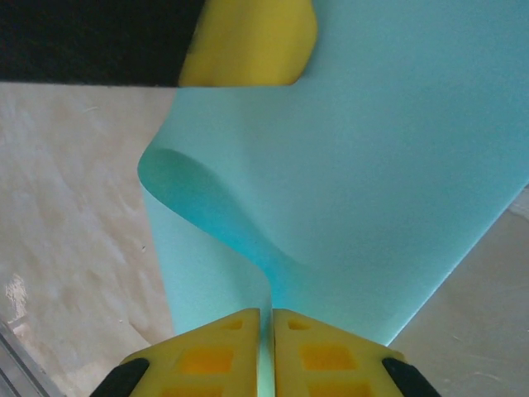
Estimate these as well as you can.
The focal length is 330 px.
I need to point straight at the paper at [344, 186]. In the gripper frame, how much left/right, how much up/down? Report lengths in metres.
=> In gripper coordinates, pointing the fingers straight at the paper at [344, 186] calls for a shift of 0.021 metres to the right and 0.038 metres up.
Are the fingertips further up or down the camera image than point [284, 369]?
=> The fingertips are further up in the camera image.
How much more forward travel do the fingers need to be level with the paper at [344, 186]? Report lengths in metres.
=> It's 0.012 metres.
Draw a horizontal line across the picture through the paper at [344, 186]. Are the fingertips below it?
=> Yes.
